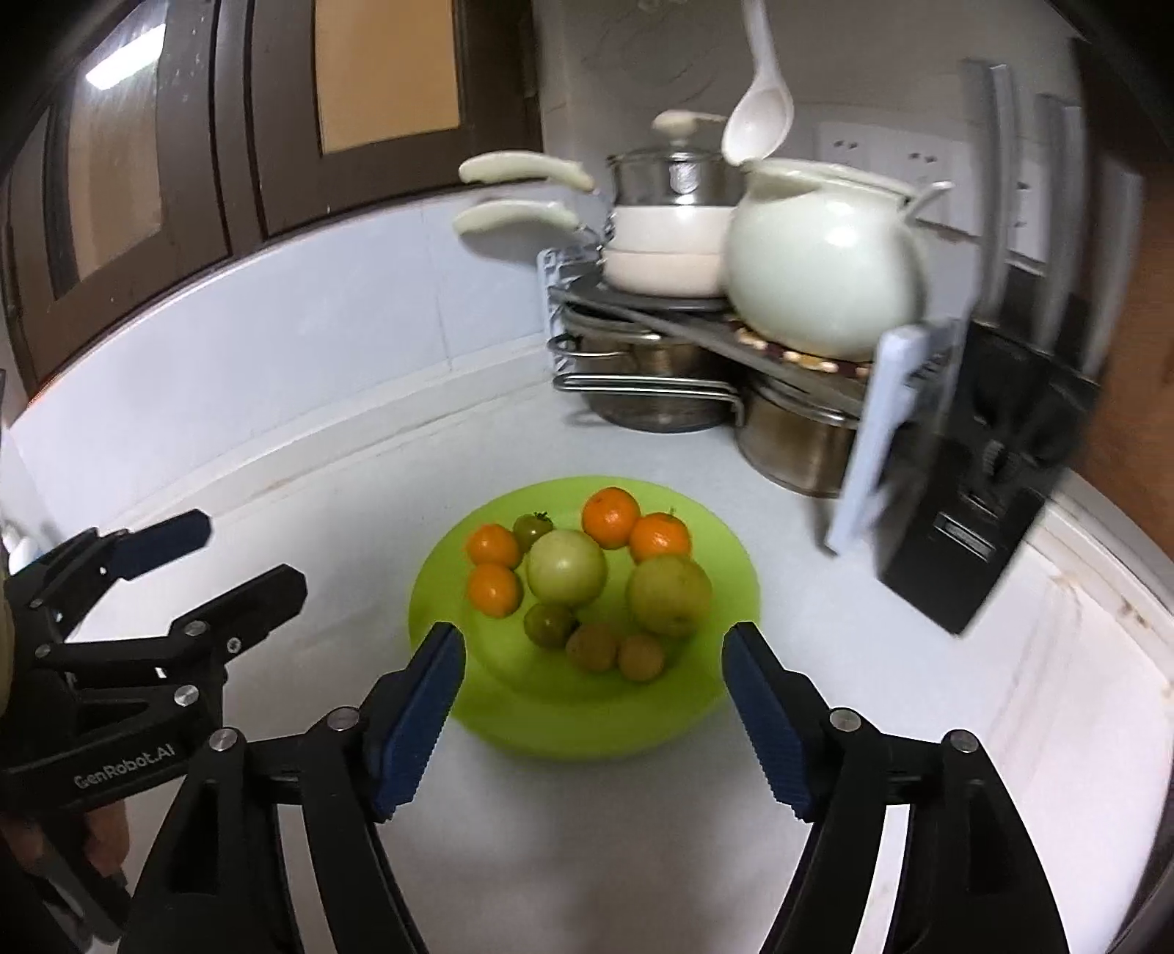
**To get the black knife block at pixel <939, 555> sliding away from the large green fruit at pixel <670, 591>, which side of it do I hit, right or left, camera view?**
left

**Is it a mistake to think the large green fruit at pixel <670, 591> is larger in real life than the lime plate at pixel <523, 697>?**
yes

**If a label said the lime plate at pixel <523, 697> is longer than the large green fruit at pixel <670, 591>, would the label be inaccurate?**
no

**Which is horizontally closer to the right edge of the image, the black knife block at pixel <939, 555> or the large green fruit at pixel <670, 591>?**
the black knife block

